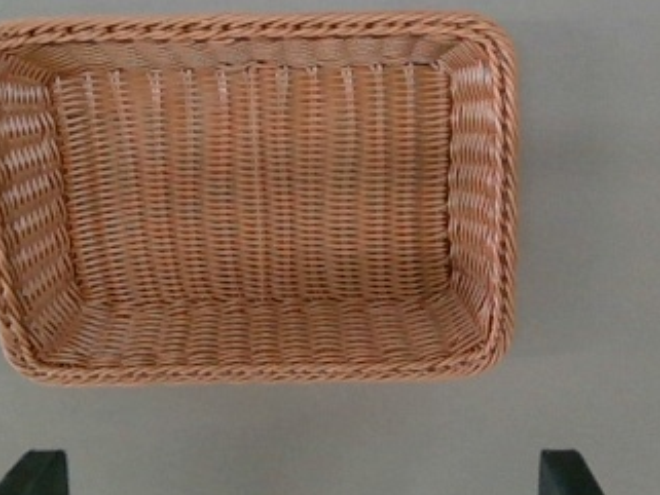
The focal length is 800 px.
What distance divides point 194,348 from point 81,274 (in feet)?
0.342

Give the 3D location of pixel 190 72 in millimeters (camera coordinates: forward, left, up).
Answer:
(538, 95, 120)

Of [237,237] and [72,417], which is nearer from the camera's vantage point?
[237,237]

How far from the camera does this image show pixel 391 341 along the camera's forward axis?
554mm

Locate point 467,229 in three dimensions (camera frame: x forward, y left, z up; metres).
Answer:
(0.547, -0.095, 0.014)

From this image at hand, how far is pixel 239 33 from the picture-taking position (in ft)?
1.564

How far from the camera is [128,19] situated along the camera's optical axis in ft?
1.559

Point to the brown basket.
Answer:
(237, 29)

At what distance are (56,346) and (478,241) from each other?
29.8 cm

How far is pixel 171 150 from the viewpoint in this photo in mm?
557

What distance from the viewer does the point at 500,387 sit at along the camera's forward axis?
61.4cm

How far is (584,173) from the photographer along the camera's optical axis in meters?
0.558

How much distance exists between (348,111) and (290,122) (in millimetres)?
41

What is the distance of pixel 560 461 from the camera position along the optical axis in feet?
0.481

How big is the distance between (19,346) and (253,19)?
0.879 ft

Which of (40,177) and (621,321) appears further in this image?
(621,321)

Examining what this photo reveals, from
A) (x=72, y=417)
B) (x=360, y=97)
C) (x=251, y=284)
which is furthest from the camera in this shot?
(x=72, y=417)

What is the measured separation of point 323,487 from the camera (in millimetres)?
645
